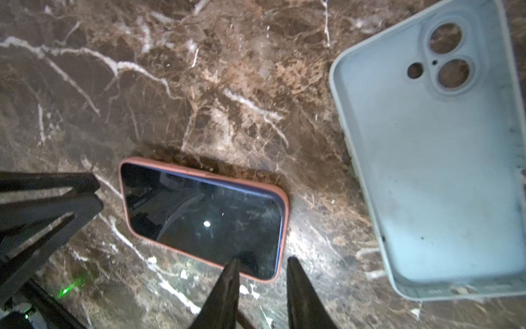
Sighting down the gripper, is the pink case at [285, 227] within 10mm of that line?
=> No.
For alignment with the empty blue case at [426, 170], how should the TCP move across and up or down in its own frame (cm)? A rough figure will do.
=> Right: 10cm, then up: 4cm.
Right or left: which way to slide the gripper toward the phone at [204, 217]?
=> Left.
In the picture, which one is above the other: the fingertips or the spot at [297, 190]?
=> The spot at [297, 190].
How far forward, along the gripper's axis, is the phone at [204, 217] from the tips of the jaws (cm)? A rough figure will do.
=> Approx. 5cm.
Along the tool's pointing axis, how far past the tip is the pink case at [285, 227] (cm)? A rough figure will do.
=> Approx. 4cm.
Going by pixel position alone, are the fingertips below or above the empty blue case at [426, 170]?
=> Below.
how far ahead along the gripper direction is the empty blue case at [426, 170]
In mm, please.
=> Approx. 32mm.
